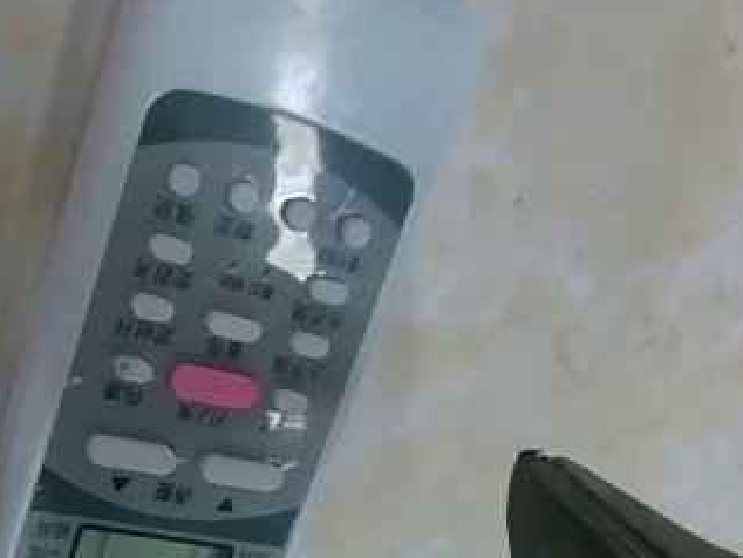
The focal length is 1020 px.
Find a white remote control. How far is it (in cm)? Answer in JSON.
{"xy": [291, 48], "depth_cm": 14.5}
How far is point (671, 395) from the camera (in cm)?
21.5
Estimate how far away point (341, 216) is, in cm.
15.6
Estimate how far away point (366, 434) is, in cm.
19.2
